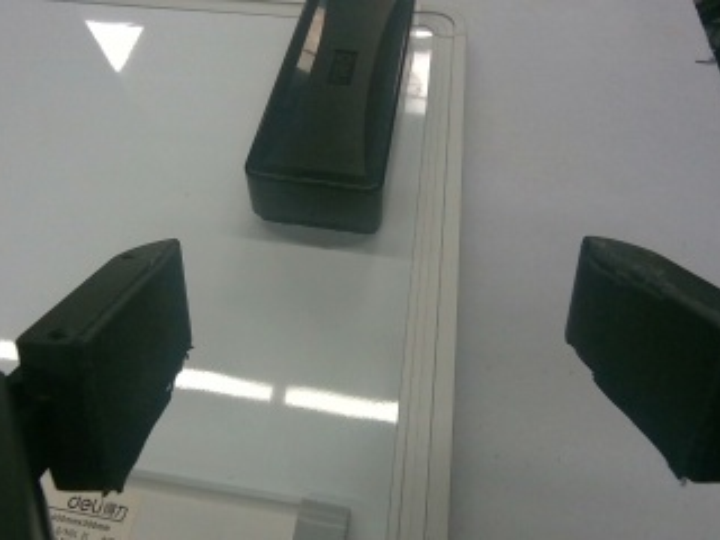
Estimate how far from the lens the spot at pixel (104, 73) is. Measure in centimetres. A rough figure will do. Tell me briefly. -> Close to 24 cm.
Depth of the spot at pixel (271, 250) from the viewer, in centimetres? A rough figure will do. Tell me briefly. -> About 19 cm from the camera.
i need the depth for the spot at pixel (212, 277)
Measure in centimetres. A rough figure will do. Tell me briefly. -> I'd say 18 cm.
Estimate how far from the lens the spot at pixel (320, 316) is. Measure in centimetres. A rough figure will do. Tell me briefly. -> Roughly 18 cm.
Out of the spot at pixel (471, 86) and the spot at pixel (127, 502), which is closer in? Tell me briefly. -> The spot at pixel (127, 502) is in front.
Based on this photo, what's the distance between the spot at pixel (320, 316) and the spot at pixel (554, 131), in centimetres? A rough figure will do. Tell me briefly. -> Looks like 14 cm.
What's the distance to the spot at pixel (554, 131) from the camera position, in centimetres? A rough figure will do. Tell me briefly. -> The camera is 23 cm from the spot at pixel (554, 131).
